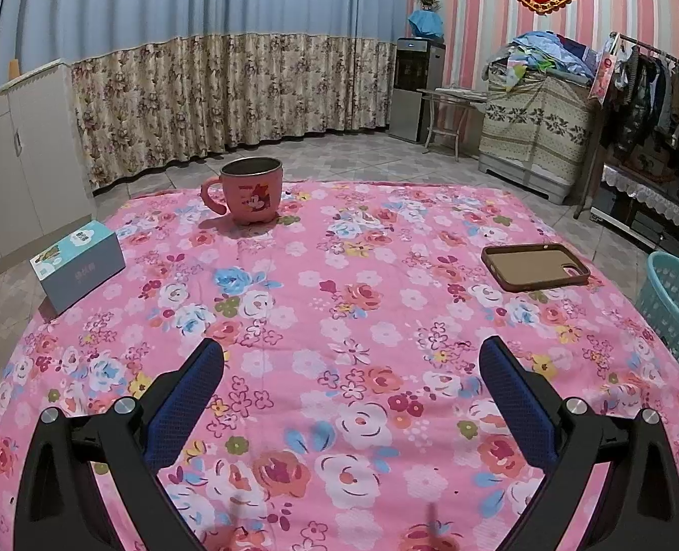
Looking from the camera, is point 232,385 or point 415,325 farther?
point 415,325

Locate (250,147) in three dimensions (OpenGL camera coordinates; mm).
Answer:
(-748, 1048, -2363)

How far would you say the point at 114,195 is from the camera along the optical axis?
160.7 centimetres

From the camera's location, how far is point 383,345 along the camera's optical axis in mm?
245

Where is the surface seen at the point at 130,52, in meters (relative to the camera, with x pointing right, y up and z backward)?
(-1.387, 1.405, -1.277)

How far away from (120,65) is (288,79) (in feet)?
4.536

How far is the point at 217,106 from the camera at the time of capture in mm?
1902

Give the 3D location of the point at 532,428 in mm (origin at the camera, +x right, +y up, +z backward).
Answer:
(50, -42, -64)

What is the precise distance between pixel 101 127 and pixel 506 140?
2836 millimetres

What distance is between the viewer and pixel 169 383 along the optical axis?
2.90 inches

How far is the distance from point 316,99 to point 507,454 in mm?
2867

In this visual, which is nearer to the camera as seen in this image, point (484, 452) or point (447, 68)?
point (484, 452)

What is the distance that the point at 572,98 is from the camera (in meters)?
1.342

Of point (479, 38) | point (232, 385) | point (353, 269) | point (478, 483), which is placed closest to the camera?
point (478, 483)

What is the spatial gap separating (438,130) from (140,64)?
246.8 cm

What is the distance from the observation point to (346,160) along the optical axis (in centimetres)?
215.9

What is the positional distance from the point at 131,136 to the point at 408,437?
2.319 meters

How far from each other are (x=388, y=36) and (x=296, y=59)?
102.6 centimetres

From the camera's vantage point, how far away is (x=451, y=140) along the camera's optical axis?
2.525 metres

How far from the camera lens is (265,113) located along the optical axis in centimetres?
226.1

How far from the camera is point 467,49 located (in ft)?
6.941

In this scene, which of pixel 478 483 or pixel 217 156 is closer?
pixel 478 483

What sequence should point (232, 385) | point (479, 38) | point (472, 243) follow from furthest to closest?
point (479, 38), point (472, 243), point (232, 385)
